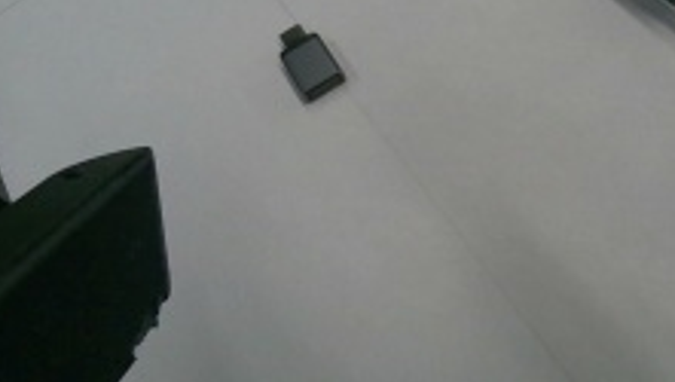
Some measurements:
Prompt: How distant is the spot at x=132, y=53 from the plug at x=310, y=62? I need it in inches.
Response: Straight line: 2.8 in.

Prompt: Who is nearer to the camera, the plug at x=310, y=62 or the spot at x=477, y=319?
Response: Looks like the spot at x=477, y=319.

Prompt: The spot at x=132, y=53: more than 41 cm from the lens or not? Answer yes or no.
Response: No.

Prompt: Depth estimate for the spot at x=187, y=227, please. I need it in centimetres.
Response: It's 20.7 cm away.

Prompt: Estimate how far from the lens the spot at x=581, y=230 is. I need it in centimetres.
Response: Roughly 17.0 cm from the viewpoint.

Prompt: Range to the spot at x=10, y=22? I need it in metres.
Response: Its depth is about 0.261 m.

